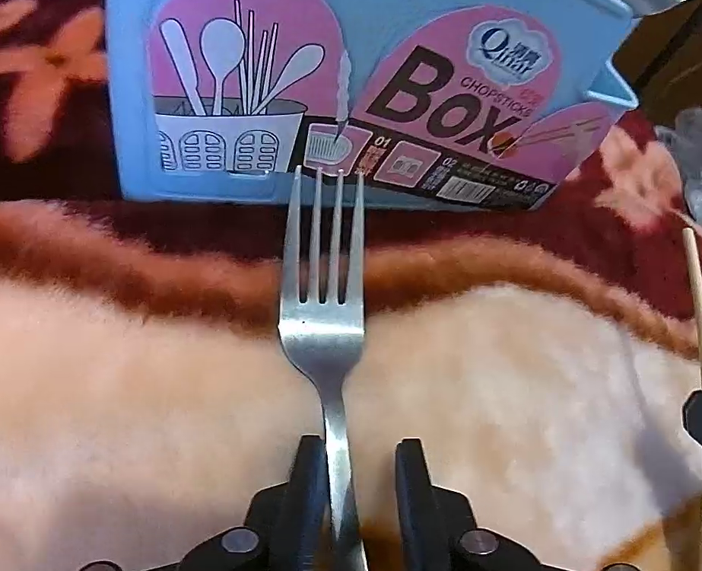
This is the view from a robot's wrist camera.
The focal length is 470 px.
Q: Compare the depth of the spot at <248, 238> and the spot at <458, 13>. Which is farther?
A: The spot at <248, 238>
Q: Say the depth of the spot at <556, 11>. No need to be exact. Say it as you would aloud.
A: Eleven centimetres
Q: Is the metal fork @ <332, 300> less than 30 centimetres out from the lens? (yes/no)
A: Yes
